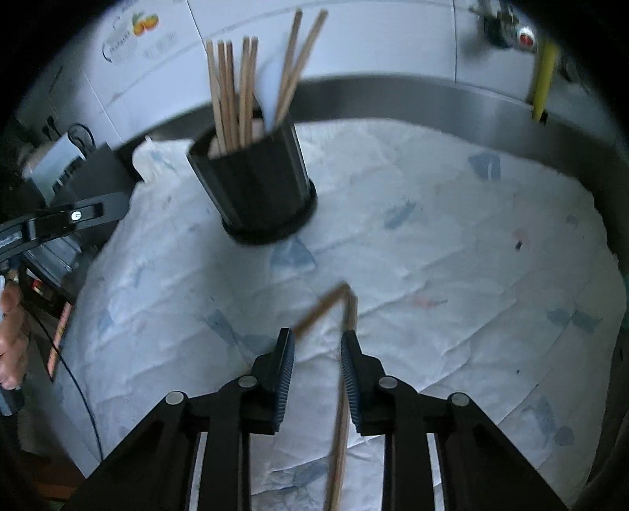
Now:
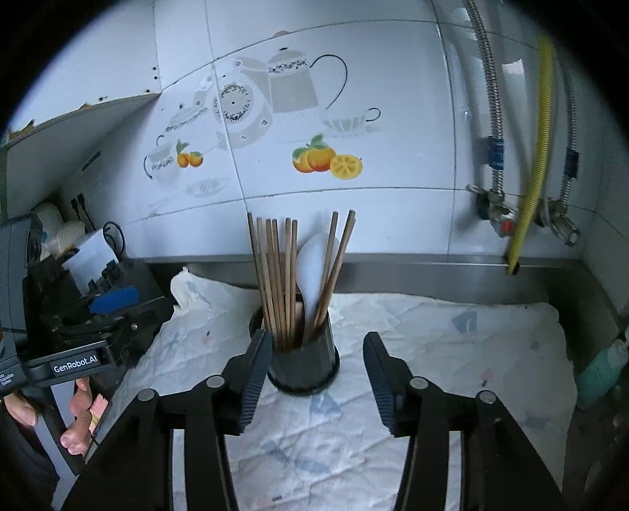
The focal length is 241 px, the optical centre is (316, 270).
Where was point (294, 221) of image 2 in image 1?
[253, 38]
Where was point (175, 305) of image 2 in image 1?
[139, 181]
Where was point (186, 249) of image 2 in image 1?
[150, 119]
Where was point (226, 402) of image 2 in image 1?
on the gripper
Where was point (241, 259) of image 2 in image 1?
[202, 106]
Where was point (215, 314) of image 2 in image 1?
[181, 179]
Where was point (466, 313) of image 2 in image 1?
[485, 154]
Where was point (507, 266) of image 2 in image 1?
[532, 110]
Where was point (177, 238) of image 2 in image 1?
[140, 111]
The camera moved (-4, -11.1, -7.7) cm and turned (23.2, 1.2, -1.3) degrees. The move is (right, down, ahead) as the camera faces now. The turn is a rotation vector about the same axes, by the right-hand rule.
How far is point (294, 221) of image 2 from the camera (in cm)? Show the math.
In image 1: (253, 38)
Lens distortion: too large to triangulate
Estimated depth ~ 34.3 cm
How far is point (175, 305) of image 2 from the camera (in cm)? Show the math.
In image 1: (139, 181)
Lens distortion: too large to triangulate
Estimated depth ~ 49.5 cm
